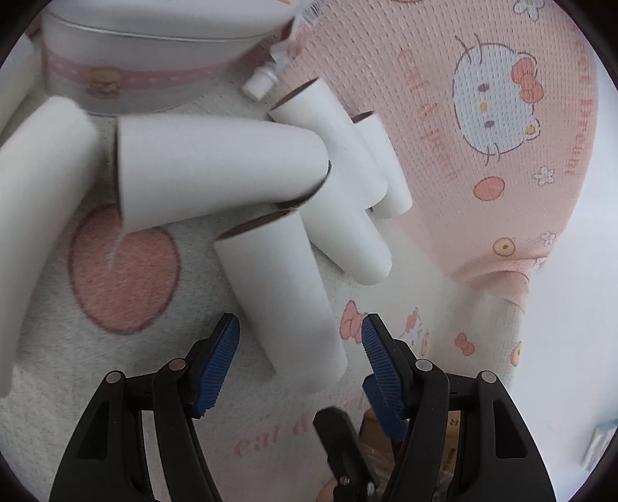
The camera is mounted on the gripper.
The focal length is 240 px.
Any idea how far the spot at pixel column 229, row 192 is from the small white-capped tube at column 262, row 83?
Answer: 3.1 inches.
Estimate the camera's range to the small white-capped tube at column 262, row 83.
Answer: 4.3 inches.
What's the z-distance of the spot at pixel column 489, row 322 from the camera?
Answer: 15.9 inches.
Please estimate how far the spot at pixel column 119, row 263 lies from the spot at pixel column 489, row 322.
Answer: 24.1 inches.
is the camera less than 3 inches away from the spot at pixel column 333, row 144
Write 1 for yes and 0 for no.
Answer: 0
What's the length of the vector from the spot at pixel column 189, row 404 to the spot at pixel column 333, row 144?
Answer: 5.7 inches.
